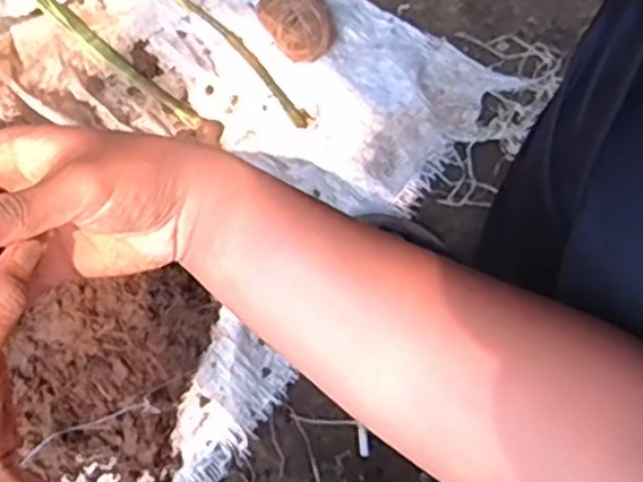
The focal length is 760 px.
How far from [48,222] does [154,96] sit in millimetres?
559

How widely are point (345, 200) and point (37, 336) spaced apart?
34.6 cm

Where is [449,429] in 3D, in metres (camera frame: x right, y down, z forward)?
(0.051, 0.081, 0.365)

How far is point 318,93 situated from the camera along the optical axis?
0.880m

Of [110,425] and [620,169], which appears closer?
[620,169]

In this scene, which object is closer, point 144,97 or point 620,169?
point 620,169

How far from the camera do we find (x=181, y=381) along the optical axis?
725 millimetres

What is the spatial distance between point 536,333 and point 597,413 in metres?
0.038

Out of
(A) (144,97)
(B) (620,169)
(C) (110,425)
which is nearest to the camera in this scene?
(B) (620,169)

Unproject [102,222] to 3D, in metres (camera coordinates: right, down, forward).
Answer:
(-0.100, -0.008, 0.335)

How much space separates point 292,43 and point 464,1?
9.17 inches

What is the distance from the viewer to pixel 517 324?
0.367 meters

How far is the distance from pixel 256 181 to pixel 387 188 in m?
0.478

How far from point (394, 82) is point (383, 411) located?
580 millimetres

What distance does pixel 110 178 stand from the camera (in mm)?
328

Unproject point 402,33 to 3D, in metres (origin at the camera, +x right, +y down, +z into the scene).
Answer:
(0.088, -0.246, 0.917)

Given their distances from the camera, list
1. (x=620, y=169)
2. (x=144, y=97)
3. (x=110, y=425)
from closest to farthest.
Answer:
1. (x=620, y=169)
2. (x=110, y=425)
3. (x=144, y=97)

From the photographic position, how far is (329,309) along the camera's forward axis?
370 mm

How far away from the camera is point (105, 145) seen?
33.7cm

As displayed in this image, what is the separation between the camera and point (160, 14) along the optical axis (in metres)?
0.880

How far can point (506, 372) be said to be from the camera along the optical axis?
14.23 inches

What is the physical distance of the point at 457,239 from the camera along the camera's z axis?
2.705 feet

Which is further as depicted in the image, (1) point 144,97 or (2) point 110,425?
(1) point 144,97
